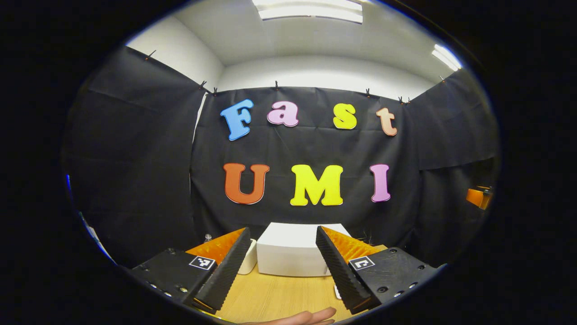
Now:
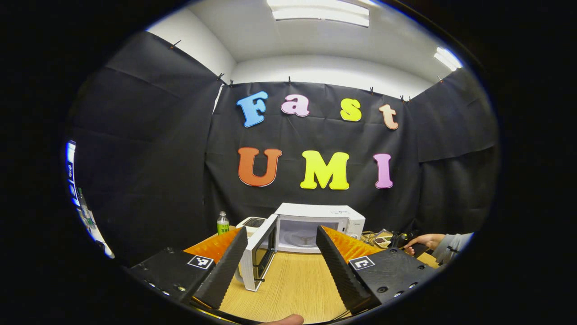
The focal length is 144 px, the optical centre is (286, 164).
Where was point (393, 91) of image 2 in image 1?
[392, 92]
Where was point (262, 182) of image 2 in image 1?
[250, 199]
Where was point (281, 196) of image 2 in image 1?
[271, 213]
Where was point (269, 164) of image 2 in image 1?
[256, 181]
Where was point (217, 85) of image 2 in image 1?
[200, 94]
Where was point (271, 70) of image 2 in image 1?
[260, 74]
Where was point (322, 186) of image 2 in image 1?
[314, 202]
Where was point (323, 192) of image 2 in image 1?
[315, 208]
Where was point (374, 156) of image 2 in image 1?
[370, 168]
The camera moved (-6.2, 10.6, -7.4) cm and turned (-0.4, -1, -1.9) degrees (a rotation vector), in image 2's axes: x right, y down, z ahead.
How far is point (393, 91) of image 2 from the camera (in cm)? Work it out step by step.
Same point in image 1: (392, 92)
Lens distortion: too large to triangulate
Depth by eye ≈ 104.6 cm
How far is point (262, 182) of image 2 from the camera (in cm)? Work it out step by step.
Same point in image 1: (250, 199)
Lens distortion: too large to triangulate
Depth by eye ≈ 94.9 cm
